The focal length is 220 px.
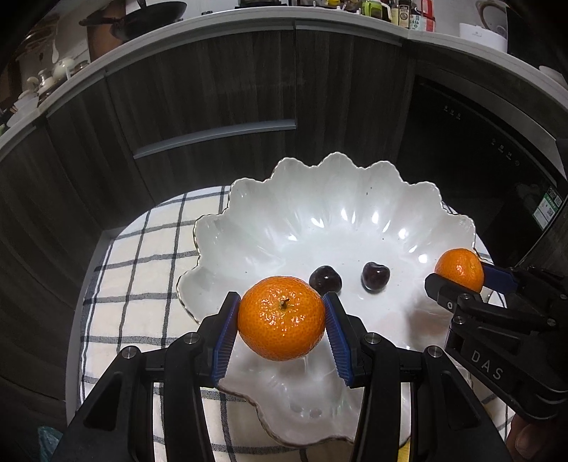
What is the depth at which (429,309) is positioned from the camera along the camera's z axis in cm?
18.1

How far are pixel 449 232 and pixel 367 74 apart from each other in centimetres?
61.9

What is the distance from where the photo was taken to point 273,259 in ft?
0.754

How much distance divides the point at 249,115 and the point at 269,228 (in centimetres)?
53.7

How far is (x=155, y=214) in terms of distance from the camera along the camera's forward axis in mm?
301

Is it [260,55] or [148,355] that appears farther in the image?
[260,55]

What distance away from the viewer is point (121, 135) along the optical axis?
53.4cm

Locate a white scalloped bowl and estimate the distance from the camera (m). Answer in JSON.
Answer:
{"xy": [355, 199], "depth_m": 0.257}

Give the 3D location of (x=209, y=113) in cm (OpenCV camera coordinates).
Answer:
(-22.4, -40.1, 57.0)

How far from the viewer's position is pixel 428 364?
0.055 m

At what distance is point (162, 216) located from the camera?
0.297 meters

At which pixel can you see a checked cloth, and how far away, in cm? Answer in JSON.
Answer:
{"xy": [142, 256], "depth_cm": 25.0}

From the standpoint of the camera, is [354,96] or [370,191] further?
[354,96]

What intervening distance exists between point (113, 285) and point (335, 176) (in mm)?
316

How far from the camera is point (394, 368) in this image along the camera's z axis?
56 mm

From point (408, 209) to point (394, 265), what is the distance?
71 mm

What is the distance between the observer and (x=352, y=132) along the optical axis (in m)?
0.681

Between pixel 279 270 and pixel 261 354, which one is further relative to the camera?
pixel 279 270

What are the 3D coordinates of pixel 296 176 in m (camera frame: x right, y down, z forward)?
(0.017, -0.075, 0.244)
